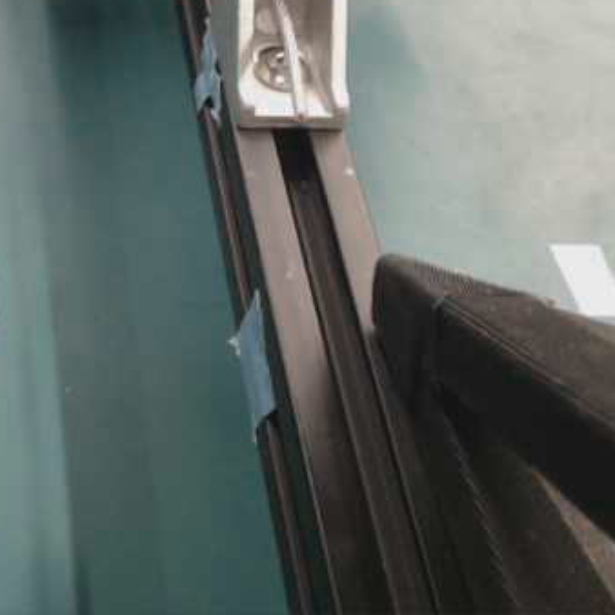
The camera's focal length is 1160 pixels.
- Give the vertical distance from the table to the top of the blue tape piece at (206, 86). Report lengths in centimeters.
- It reaches 3.3 centimetres.
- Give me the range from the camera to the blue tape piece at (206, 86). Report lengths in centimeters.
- It's about 20.9 centimetres away.
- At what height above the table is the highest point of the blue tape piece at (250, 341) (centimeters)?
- Its top is 3.0 centimetres up.
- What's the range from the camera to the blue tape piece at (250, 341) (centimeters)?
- Depth: 17.6 centimetres.
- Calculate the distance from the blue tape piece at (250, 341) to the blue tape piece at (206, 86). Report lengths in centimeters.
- The distance is about 5.4 centimetres.
